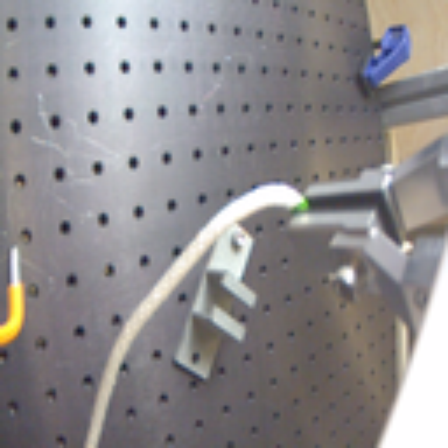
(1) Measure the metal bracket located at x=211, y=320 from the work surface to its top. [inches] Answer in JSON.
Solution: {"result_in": 1.2}
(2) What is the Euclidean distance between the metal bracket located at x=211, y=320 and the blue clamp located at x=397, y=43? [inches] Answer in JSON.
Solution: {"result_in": 13.5}
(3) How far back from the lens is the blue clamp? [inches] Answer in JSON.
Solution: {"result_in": 15.5}
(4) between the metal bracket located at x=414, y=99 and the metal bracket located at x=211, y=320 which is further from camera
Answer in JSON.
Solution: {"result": "metal bracket located at x=414, y=99"}
